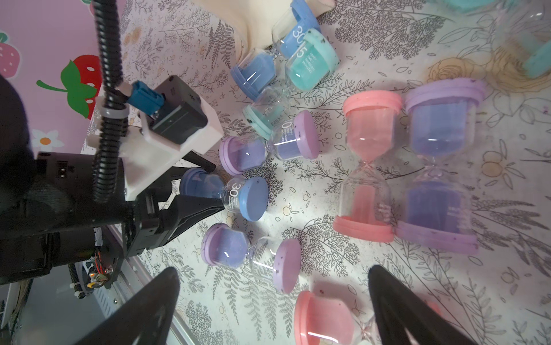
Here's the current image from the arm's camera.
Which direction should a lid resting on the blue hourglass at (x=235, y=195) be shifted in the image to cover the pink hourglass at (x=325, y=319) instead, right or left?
Right
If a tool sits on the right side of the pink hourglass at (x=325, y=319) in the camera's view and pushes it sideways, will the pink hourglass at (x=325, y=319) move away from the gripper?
No
